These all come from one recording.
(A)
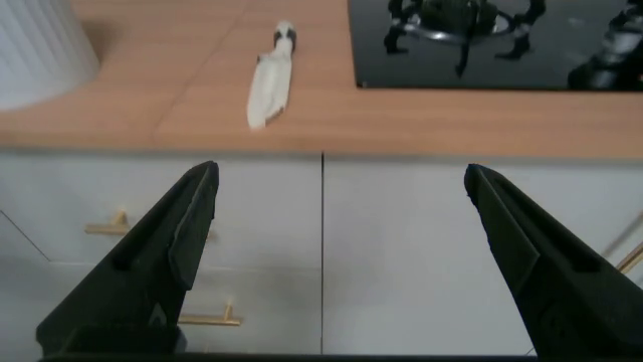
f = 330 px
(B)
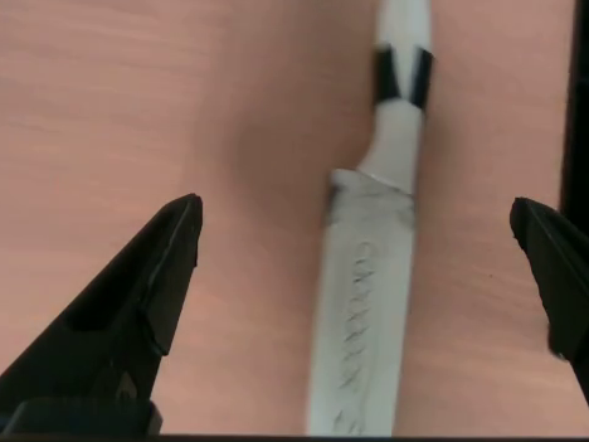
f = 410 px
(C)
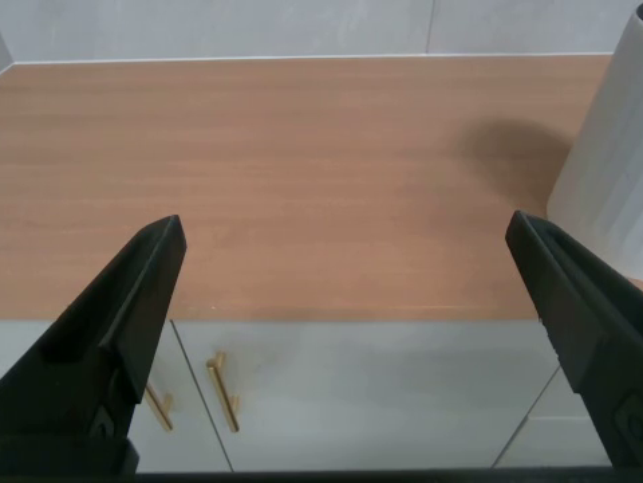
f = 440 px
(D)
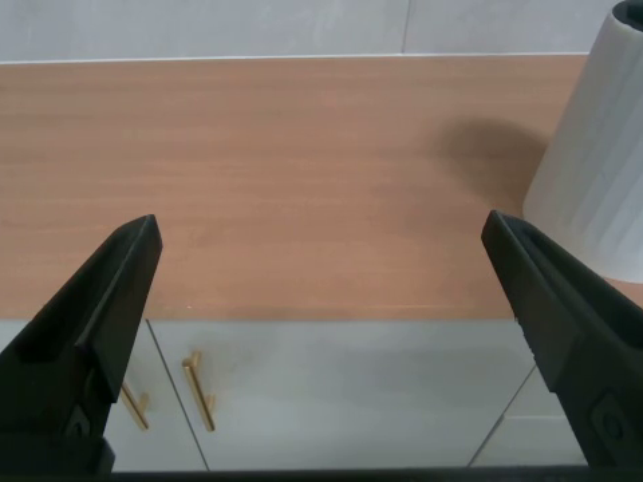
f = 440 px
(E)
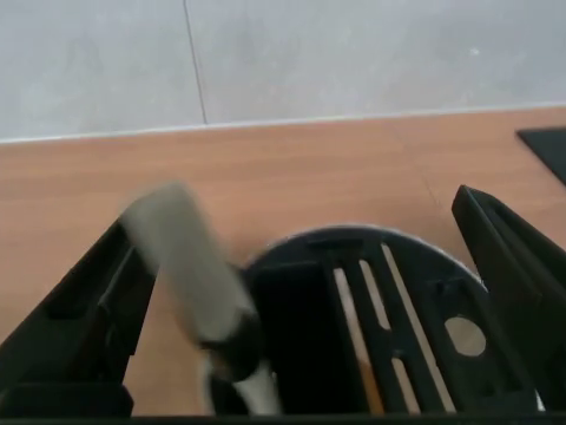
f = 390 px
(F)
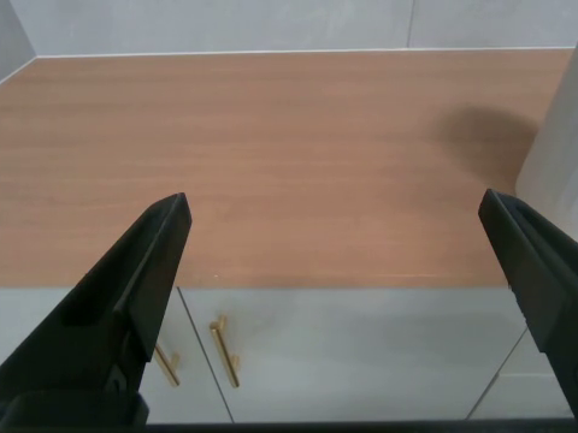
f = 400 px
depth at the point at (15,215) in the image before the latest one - 17.9 inches.
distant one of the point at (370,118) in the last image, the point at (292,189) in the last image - The point at (370,118) in the last image.
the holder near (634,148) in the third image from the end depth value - 12.4 inches.
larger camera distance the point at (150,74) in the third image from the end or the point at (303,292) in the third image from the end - The point at (150,74) in the third image from the end.
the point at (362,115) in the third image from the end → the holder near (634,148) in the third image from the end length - 14.1 inches.
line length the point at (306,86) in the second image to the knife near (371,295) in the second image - 4.7 inches.
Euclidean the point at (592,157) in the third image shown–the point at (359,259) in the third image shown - 8.3 inches.
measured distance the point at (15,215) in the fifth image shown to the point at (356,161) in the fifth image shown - 17.7 inches.
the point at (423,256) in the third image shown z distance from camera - 15.8 inches.
